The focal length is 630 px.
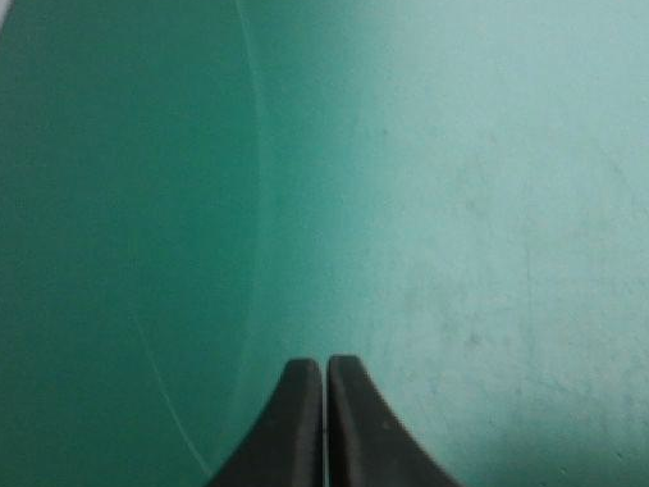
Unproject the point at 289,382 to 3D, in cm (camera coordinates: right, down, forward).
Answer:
(-0.6, 2.3, 10.4)

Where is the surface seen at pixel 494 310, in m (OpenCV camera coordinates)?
(0.097, 0.039, 0.365)

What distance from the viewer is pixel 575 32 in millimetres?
434

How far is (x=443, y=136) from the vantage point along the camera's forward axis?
406 mm

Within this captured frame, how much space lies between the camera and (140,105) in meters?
0.413

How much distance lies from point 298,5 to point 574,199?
8.94 inches

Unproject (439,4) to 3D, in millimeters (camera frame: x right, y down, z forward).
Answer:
(80, -166, 441)

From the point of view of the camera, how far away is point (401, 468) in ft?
0.262

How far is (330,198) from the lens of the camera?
15.42 inches

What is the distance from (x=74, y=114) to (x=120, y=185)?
60mm

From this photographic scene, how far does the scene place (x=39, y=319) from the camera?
1.194ft

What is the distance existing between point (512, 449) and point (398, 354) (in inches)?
2.99

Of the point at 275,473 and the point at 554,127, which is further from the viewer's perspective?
the point at 554,127

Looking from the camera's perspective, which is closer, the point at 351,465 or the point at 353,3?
the point at 351,465

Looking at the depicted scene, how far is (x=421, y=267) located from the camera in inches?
14.74

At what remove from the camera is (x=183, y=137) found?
0.406 meters

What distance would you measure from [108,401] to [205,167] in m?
0.151

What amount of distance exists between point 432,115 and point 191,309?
195mm

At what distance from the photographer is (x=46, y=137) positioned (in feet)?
1.328

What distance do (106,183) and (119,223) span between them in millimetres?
29

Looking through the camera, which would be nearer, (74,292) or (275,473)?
(275,473)
